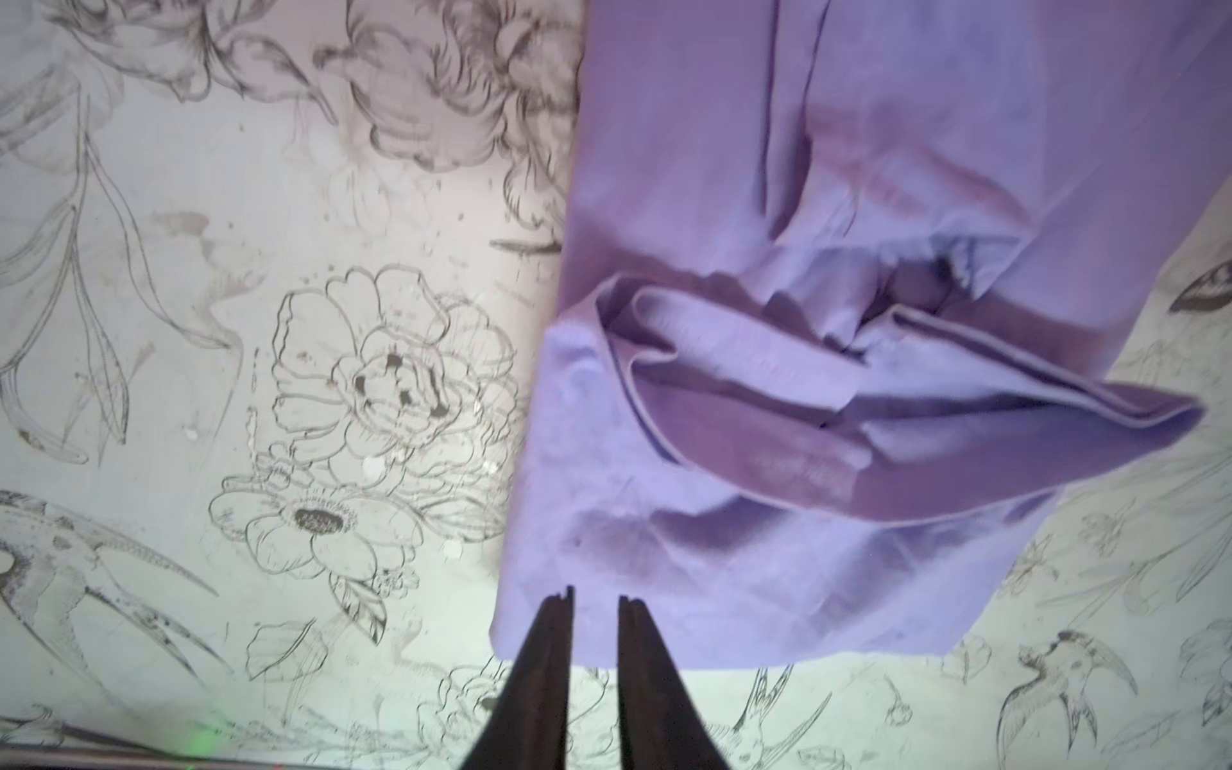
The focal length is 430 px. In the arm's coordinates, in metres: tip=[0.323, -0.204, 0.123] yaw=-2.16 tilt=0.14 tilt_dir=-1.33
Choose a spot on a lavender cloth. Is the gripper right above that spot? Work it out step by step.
Lavender cloth: pixel (887, 199)
Where the gripper would land: (576, 434)
Error right in the picture ≈ 0.110 m
Error up in the picture ≈ 0.082 m
Picture right, in the arm's axes = (cos(yaw), sin(yaw)) = (cos(-2.16), sin(-2.16)) = (-0.556, -0.831)
Picture up, in the arm's axes = (-sin(yaw), cos(yaw)) = (0.831, -0.556)
Move = error right * picture right + error up * picture up = 0.110 * (-0.556, -0.831) + 0.082 * (0.831, -0.556) = (0.007, -0.137) m
Goal = tip + move = (0.323, -0.204) + (0.007, -0.137) = (0.330, -0.341) m
Length of the move = sqrt(0.007^2 + (-0.137)^2) = 0.137 m
Lined up (within 0.02 m)? 0.137 >= 0.02, so no
